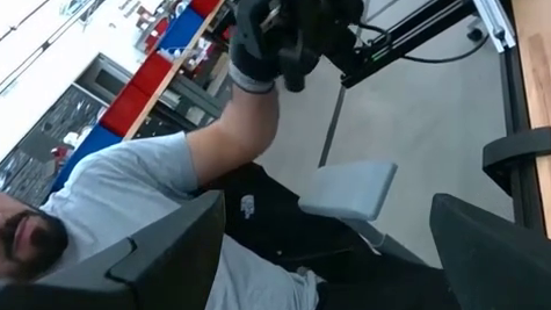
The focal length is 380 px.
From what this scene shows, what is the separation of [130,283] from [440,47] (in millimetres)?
2230

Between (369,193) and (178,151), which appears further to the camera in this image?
(178,151)

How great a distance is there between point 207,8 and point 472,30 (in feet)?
7.875

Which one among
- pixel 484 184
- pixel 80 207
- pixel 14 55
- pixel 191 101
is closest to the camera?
pixel 80 207

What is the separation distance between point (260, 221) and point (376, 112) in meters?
1.560

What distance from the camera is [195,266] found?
3.33 inches

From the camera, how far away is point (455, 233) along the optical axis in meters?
0.091

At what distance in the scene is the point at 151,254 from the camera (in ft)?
0.227

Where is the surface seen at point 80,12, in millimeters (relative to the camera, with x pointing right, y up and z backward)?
(-2207, 1621, -4311)

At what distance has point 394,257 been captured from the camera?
0.759 m

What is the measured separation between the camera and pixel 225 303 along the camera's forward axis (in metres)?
0.593

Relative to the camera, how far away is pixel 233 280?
2.082ft

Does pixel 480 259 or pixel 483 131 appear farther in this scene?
pixel 483 131

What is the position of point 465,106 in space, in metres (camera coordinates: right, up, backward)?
(0.858, 0.220, -1.648)

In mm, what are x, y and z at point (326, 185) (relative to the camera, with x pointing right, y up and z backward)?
(92, -54, -678)

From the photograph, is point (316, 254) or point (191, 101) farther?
point (191, 101)

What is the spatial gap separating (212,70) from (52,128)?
6.439 ft

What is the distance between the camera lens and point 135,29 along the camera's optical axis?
4577mm

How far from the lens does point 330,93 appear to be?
291.4cm

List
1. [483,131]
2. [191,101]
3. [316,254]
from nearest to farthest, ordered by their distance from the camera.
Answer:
[316,254], [483,131], [191,101]

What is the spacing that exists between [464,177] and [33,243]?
4.639 feet

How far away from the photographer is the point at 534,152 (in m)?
0.301
